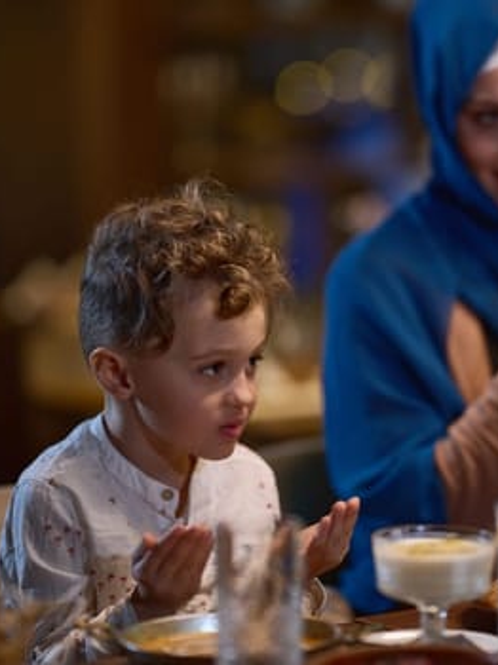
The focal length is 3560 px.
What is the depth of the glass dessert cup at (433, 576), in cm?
245.9
